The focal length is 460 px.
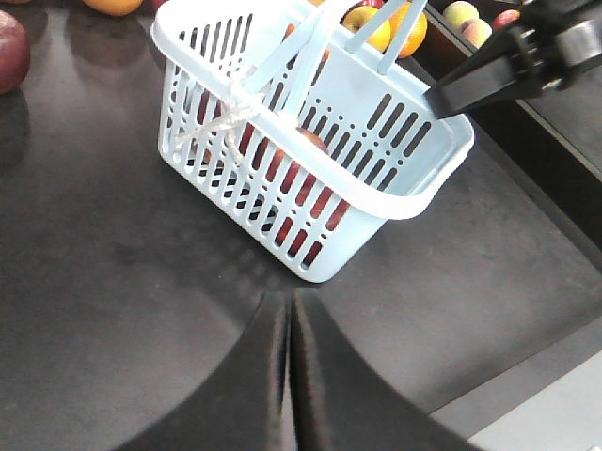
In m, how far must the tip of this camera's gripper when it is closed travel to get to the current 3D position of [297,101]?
0.23

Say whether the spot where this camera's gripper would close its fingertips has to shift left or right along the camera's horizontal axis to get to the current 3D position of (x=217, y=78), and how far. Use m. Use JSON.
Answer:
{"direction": "left", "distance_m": 0.051}

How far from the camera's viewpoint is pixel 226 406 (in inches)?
2.74

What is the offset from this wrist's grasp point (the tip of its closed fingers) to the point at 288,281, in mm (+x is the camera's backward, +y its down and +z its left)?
(-319, 39, -1)

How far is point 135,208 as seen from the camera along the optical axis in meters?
0.43

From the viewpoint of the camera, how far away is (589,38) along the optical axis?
0.27 metres

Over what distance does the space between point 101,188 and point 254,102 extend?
0.19 metres

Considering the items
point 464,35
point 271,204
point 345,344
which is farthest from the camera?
point 464,35

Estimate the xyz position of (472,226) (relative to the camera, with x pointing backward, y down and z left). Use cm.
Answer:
(-59.5, 2.4, -23.4)

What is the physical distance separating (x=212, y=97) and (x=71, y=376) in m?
0.23

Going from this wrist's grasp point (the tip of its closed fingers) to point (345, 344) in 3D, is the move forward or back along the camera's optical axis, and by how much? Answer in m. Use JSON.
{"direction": "back", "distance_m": 0.030}

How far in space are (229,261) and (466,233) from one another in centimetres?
31.2

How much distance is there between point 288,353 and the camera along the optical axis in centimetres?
10.2

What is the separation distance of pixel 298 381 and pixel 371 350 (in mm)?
351

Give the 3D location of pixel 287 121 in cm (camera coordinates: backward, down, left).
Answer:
(-33.5, -6.2, 0.0)

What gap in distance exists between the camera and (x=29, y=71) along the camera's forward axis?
50.8 centimetres

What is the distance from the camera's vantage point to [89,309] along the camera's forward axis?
1.173 feet

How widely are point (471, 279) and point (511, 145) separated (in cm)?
32.4

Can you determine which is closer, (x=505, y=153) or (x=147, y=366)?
(x=147, y=366)

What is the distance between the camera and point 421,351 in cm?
44.0

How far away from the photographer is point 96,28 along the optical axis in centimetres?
59.8

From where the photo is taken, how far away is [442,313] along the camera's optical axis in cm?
48.1

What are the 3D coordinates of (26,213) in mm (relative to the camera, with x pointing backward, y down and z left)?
(-393, 5, 214)

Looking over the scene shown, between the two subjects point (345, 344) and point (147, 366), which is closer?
point (345, 344)

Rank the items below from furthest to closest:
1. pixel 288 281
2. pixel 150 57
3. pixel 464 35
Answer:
pixel 464 35 → pixel 150 57 → pixel 288 281

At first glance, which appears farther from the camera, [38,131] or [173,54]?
[38,131]

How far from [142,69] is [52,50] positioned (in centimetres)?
9.9
